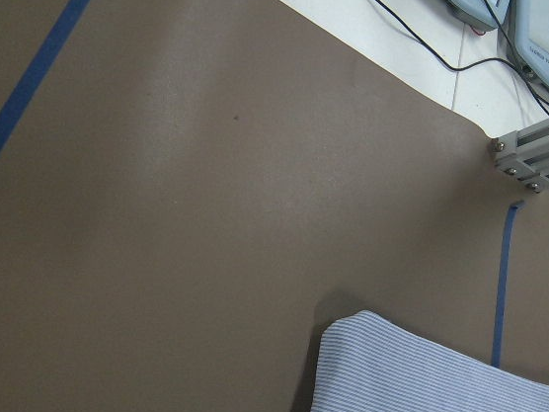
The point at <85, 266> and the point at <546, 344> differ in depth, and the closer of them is the point at <85, 266>.
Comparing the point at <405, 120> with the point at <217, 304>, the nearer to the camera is the point at <217, 304>.
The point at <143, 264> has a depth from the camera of 27 cm.
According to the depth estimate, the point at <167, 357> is 26 cm from the camera.
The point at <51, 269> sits 25 cm from the camera.
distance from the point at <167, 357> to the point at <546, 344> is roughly 35 cm
